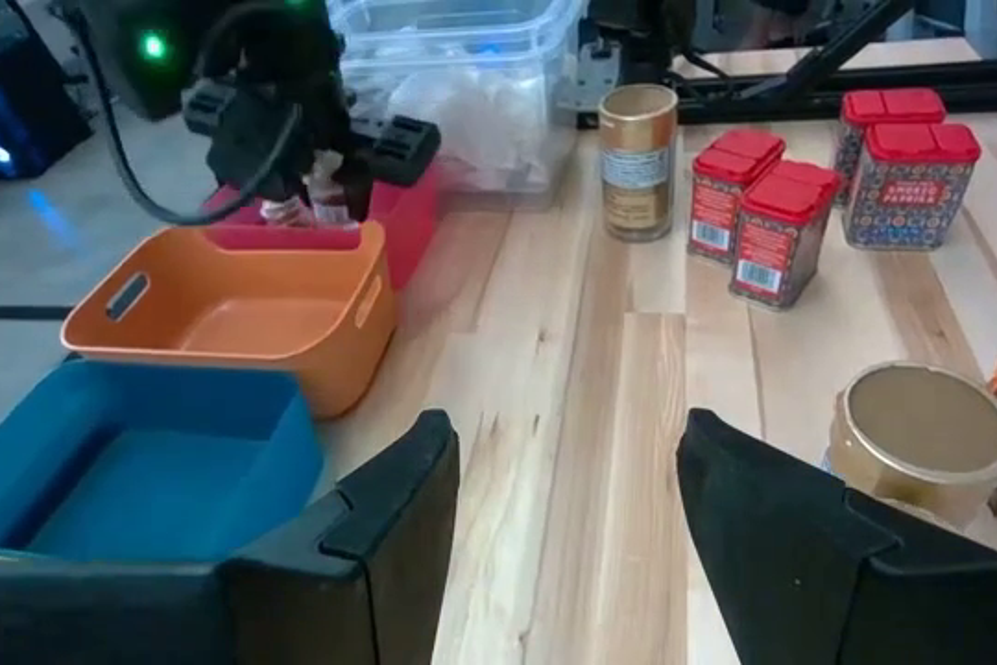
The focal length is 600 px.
Expressed in the hand's own frame, the displacement to the red pack at <746, 150> is 163 millimetres right, 36 millimetres up and 365 millimetres forward.
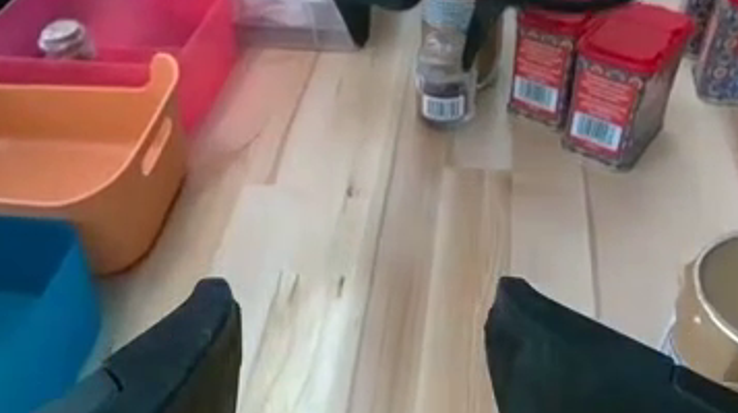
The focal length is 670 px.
Expressed in the hand's own frame, the displacement to the red pack at <631, 46> is 180 millimetres right, 7 millimetres up and 294 millimetres forward.
